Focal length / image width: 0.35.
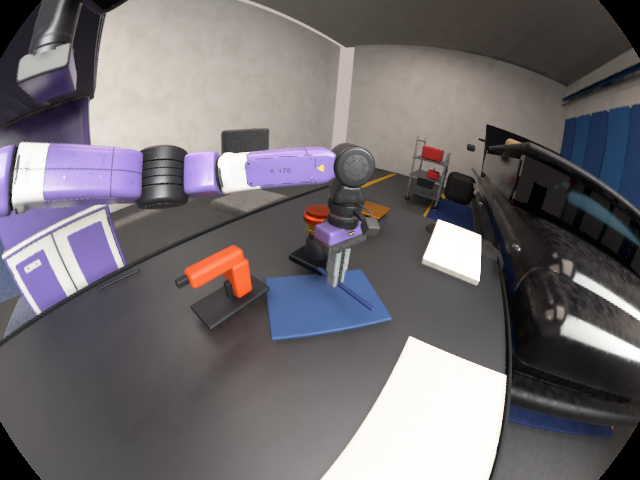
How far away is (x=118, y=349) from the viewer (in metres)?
0.303

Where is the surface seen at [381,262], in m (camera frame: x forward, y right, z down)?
(0.701, 0.200, 0.073)

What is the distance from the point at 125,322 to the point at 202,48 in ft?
15.713

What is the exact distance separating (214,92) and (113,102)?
202.8 cm

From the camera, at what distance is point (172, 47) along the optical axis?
2.199 metres

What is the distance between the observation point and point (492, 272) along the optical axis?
2.230 ft

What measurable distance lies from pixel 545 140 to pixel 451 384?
692.8cm

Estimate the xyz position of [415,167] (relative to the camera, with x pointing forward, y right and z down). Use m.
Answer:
(5.840, 2.794, -2.121)

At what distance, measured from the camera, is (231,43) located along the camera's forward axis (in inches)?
119.42

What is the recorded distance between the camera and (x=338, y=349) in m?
0.413

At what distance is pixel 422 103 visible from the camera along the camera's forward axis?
492.8 cm

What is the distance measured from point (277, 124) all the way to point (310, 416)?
5906mm

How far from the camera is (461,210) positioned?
3676mm

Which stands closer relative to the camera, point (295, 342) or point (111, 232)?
point (295, 342)

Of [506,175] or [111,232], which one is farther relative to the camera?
[506,175]

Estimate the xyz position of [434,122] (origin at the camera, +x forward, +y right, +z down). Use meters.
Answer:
(4.975, 3.172, -3.255)

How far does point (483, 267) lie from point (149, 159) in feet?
3.428

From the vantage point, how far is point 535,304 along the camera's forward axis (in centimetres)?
42.2

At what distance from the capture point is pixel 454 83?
4138 millimetres

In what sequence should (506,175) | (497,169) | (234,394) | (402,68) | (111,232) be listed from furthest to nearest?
(402,68), (497,169), (506,175), (111,232), (234,394)

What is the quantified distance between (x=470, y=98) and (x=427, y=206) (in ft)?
12.352

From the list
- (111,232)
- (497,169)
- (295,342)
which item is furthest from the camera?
(497,169)

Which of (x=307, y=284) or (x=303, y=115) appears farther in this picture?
(x=303, y=115)
